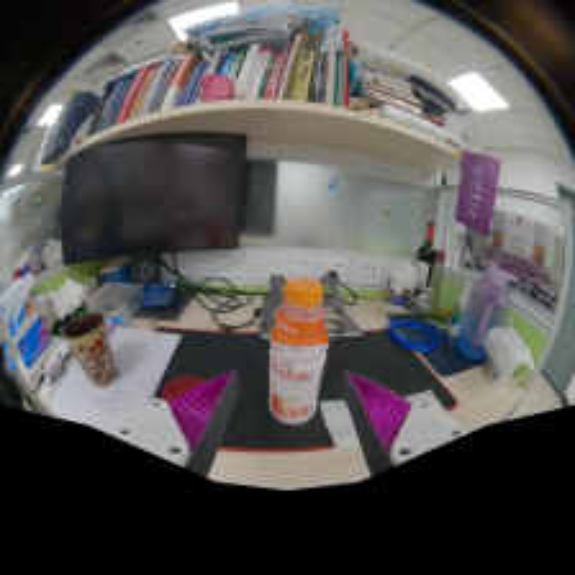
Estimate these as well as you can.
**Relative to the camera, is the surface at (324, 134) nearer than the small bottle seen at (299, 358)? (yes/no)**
No.

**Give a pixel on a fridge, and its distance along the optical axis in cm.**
The camera can't see the fridge from here.

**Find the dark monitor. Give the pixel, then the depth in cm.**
(155, 196), 45.7 cm

